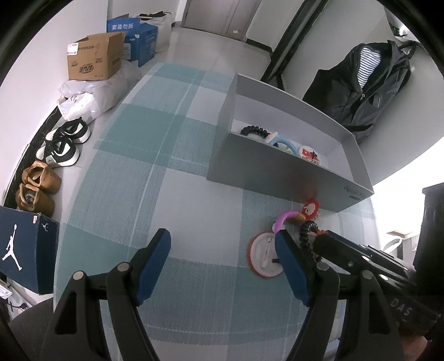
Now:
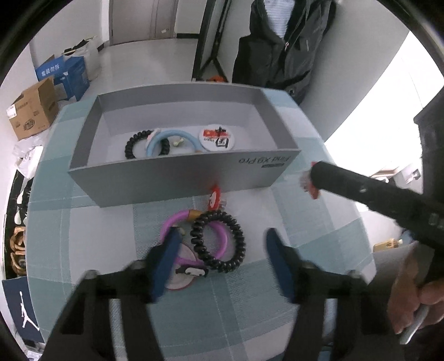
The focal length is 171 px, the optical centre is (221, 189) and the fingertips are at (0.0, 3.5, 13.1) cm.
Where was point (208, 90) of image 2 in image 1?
[315, 116]
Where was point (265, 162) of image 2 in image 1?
[354, 193]
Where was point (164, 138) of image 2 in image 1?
[277, 142]
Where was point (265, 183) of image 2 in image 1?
[337, 210]
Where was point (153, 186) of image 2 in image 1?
[271, 179]
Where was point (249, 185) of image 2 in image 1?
[329, 207]
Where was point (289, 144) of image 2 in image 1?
[369, 186]
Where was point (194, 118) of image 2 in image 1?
[295, 135]
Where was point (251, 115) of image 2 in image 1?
[335, 151]
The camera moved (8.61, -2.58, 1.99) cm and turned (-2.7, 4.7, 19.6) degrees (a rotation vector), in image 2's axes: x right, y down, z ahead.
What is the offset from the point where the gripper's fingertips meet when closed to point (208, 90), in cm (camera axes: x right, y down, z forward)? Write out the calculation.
In image 1: (315, 116)
Lens distortion: too large to triangulate
Depth by eye ≈ 15.9 cm
Right of the camera ≈ -1.4 cm
Down from the camera ≈ -10.5 cm
Offset = (right, down, depth) - fingertips = (-1.4, -10.5, 15.9) - (0.0, 3.5, 13.1) = (-1.4, -14.0, 2.8) cm
Between the fingers? no
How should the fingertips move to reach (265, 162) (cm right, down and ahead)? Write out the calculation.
In image 1: (354, 193)
Lens distortion: too large to triangulate
Depth by eye ≈ 13.2 cm
Right of the camera = (x - centre x) · depth / focal length = (265 - 221) · 13.2 / 171 = 3.4 cm
Down from the camera = (y - centre y) · depth / focal length = (162 - 189) · 13.2 / 171 = -2.1 cm
Offset = (right, down, depth) - fingertips = (3.4, -2.1, 13.2) - (0.0, 3.5, 13.1) = (3.4, -5.6, 0.1) cm
Between the fingers? no
